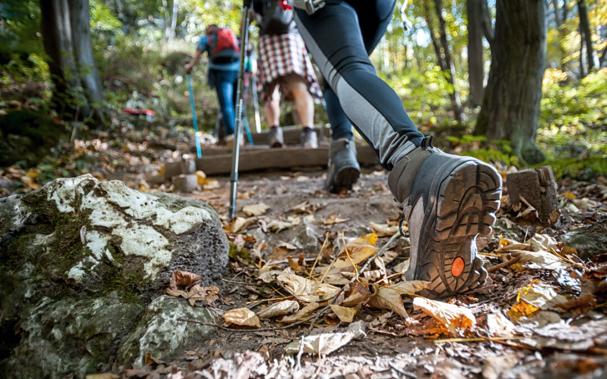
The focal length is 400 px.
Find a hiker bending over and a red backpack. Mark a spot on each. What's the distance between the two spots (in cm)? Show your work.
Hiker bending over: at (221, 71), depth ≈ 469.6 cm
Red backpack: at (223, 46), depth ≈ 459.7 cm
Offset across the image ≈ 25.5 cm
Depth offset = 469.6 - 459.7 = 9.9 cm
Distance = √(offset across the image² + depth offset²) = √(25.5² + 9.9²) = 27.4 cm
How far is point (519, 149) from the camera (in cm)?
330.1
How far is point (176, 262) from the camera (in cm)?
174.3
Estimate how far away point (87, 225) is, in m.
1.746
